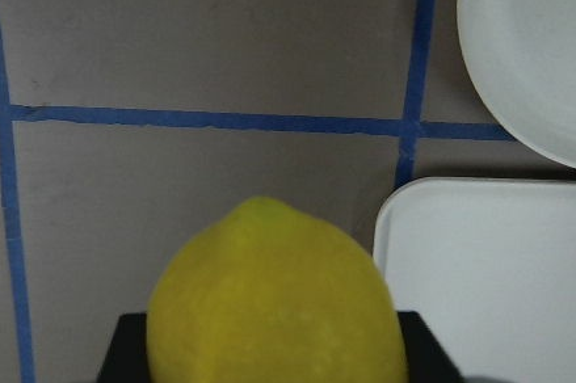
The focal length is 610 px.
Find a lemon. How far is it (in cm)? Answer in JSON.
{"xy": [274, 333], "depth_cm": 12.3}
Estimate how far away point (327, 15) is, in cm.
32.9
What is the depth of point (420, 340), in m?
0.136
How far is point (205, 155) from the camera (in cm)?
35.9
